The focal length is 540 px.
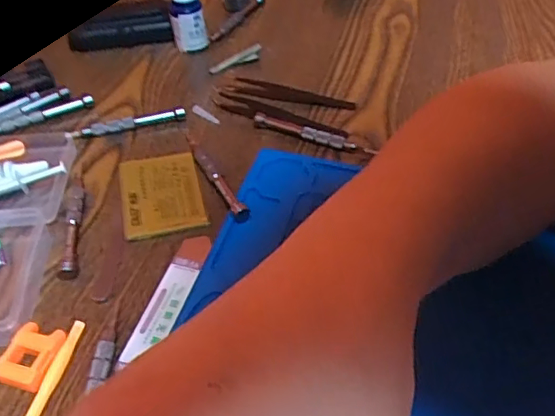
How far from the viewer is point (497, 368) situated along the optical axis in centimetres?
28.4

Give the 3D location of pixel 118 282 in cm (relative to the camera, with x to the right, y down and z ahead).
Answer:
(-10.0, 4.7, 34.0)

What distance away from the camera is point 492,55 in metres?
0.502

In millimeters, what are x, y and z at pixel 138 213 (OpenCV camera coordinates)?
(-95, 3, 373)

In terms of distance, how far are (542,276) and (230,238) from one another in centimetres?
19.4

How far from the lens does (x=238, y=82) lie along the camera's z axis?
46.3cm

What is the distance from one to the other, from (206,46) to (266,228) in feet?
0.763

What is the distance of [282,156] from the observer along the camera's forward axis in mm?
414

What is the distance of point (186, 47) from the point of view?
0.517 m

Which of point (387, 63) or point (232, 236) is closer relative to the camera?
point (232, 236)

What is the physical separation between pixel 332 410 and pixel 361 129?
1.067 feet

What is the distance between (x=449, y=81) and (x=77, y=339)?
1.231 feet

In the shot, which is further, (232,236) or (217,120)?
(217,120)

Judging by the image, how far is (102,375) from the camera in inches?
11.42

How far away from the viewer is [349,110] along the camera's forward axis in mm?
451

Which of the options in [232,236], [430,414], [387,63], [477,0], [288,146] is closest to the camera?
[430,414]

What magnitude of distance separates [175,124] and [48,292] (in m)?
0.173

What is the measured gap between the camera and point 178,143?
429mm

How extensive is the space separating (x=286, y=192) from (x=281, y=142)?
0.191 ft

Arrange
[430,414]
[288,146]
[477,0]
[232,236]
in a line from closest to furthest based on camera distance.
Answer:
[430,414], [232,236], [288,146], [477,0]

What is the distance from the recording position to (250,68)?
0.511m

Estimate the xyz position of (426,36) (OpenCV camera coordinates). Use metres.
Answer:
(0.141, -0.162, 0.514)

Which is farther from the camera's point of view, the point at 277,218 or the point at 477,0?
the point at 477,0
